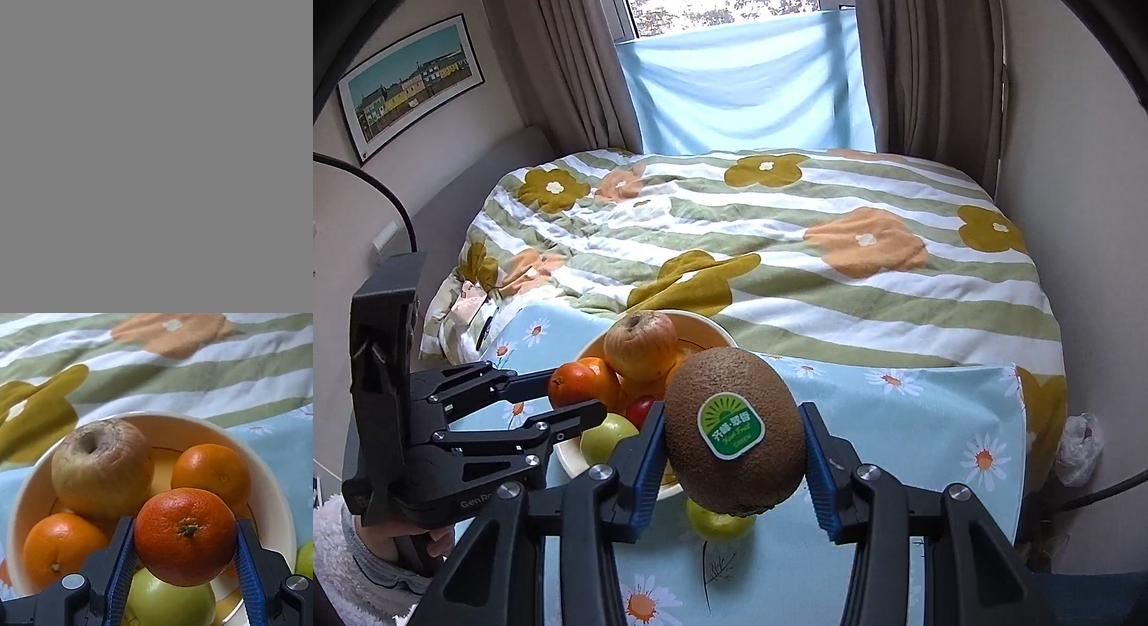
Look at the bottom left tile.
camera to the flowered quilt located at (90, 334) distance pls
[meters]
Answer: From the lens, the flowered quilt located at (90, 334) is about 0.658 m away.
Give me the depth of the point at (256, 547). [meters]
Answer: Looking through the camera, the point at (256, 547) is about 0.095 m away.
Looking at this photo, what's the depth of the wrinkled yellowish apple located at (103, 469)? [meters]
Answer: The estimated depth of the wrinkled yellowish apple located at (103, 469) from the camera is 0.179 m.
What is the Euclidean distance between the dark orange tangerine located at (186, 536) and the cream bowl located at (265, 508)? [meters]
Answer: The vector from the dark orange tangerine located at (186, 536) to the cream bowl located at (265, 508) has a length of 0.137 m.
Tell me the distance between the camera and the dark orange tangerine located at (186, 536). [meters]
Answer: Along the camera's viewing axis, the dark orange tangerine located at (186, 536) is 0.096 m out.
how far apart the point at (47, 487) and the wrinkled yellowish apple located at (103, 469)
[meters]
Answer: The estimated distance from the wrinkled yellowish apple located at (103, 469) to the point at (47, 487) is 0.072 m.
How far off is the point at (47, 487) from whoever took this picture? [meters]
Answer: Looking through the camera, the point at (47, 487) is about 0.226 m away.
